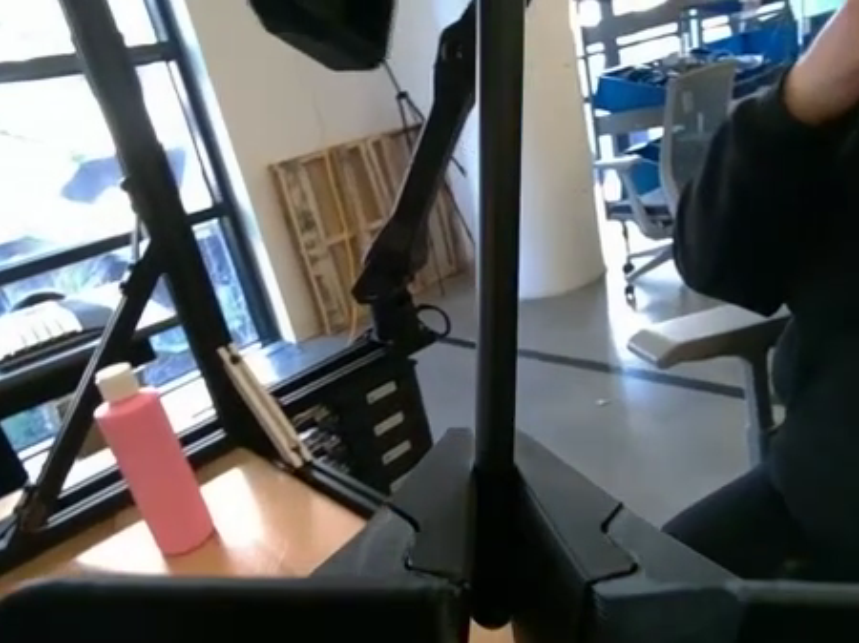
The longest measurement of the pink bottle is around 16.5 centimetres.
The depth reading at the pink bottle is 47.4 centimetres.
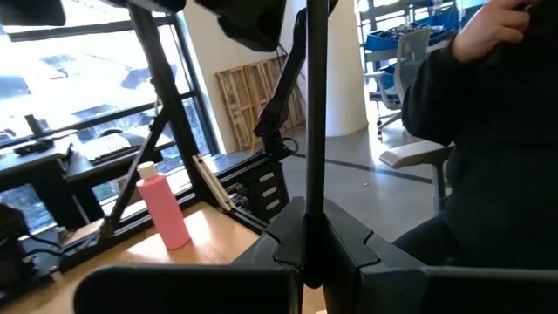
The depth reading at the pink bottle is 47.6 centimetres.
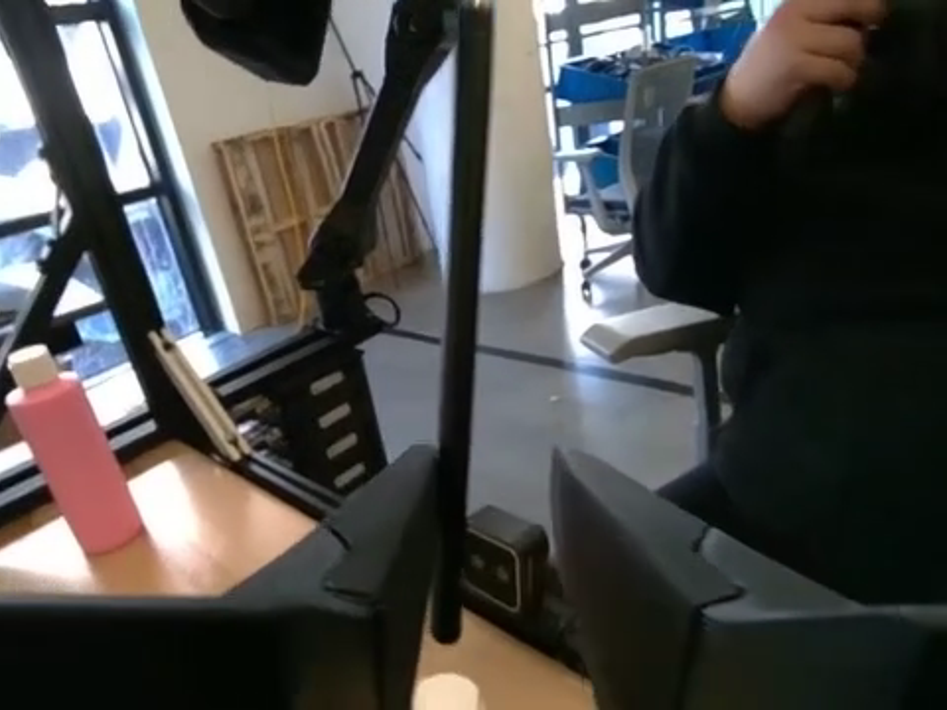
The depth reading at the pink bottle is 45.0 centimetres.
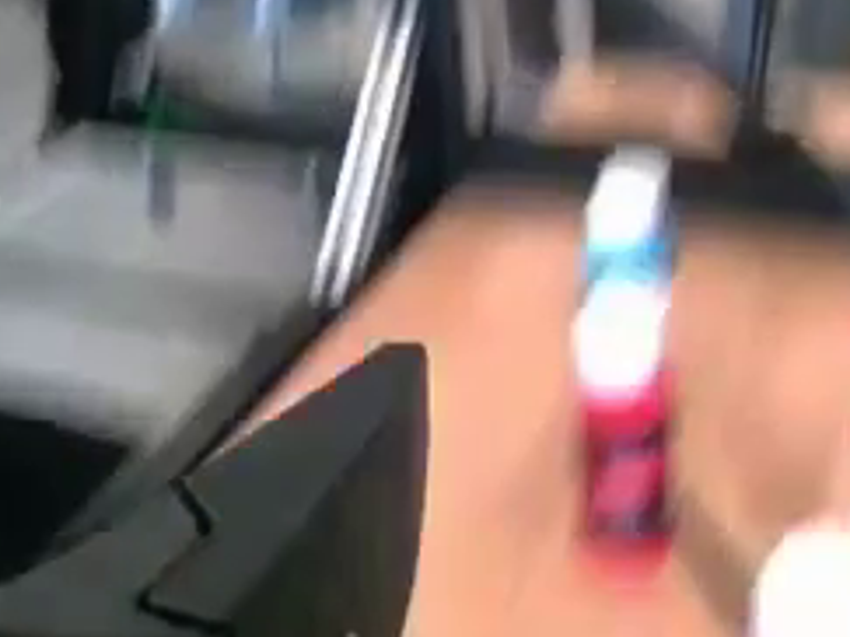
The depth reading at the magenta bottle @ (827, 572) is 25.6 centimetres.
